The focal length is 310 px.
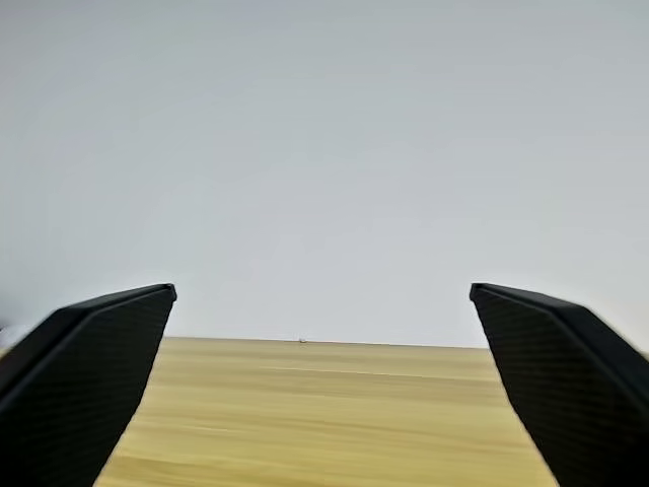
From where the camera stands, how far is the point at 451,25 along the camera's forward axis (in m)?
0.74

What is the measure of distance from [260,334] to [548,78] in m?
0.95

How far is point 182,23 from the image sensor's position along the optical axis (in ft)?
2.78

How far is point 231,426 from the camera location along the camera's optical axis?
380 mm

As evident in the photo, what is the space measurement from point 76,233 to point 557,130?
1348 millimetres

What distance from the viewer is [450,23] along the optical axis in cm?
73.9

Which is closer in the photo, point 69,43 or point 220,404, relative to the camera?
point 220,404

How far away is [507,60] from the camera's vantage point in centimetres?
72.0

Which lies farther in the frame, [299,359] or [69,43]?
[69,43]

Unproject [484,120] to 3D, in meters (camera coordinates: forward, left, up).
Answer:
(0.734, -0.375, 0.337)

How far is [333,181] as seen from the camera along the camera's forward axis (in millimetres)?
806

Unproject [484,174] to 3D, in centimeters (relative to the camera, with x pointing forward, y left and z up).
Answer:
(73.9, -37.8, 21.1)

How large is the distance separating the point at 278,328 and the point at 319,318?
0.402 feet

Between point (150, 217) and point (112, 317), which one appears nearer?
point (112, 317)

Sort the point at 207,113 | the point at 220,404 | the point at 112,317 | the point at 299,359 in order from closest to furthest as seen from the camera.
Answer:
the point at 112,317 → the point at 220,404 → the point at 299,359 → the point at 207,113

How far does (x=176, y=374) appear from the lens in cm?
57.5

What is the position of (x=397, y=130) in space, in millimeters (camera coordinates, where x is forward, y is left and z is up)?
(771, -176, 329)

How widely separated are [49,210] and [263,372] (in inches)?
36.62

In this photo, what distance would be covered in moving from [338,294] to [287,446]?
503 millimetres

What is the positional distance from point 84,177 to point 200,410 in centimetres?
88.9

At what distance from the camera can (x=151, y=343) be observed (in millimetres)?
83

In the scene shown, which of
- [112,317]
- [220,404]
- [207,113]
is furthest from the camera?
[207,113]

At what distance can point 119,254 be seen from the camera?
3.070ft
